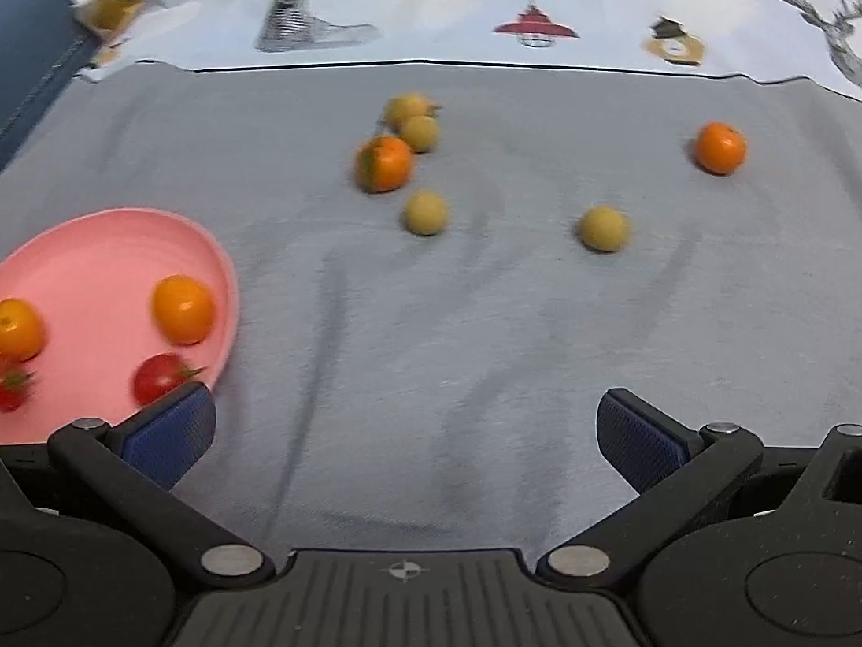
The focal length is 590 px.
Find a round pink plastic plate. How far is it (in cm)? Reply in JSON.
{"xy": [90, 273], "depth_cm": 34.6}
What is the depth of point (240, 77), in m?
0.52
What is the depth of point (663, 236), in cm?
35.1
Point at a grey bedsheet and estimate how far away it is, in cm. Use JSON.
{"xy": [410, 393], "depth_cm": 28.5}
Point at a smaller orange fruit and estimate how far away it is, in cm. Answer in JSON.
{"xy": [720, 148], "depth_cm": 37.9}
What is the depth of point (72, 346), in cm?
31.0
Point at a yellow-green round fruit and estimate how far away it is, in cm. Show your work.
Pixel: (602, 230)
Edge pixels: (581, 218), (628, 241)
Size in the image = √((628 - 581)² + (241 - 218)²) = 52 px
True size ≈ 3.2 cm
Distance from the camera = focal length · true size / size in the image = 590 · 3.2 / 52 = 36.3 cm
